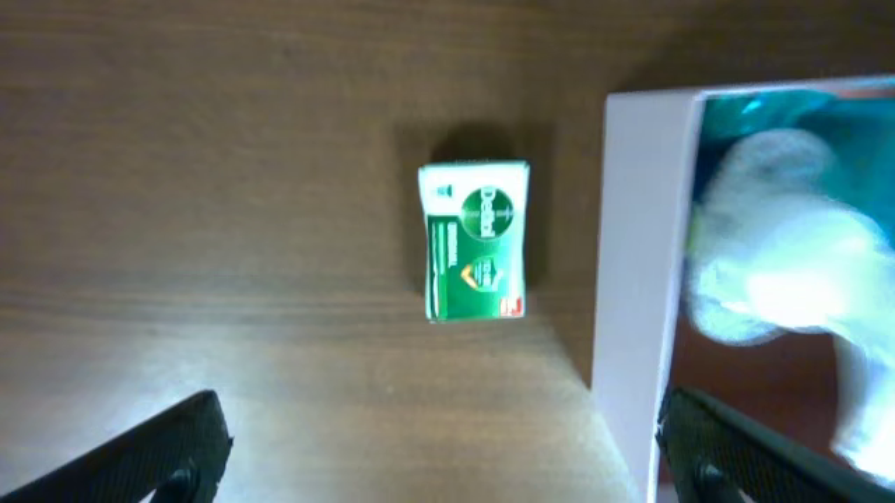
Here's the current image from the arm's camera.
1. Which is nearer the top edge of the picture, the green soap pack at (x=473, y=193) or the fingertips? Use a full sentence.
The green soap pack at (x=473, y=193) is nearer the top of the picture than the fingertips.
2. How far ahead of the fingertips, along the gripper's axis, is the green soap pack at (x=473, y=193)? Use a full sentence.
Ignoring sideways offset, the green soap pack is ahead of the fingertips along the gripper's pointing direction by 0.150 m.
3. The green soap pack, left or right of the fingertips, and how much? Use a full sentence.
The side-to-side move that centers the gripper on the green soap pack is 0.013 m to the right.
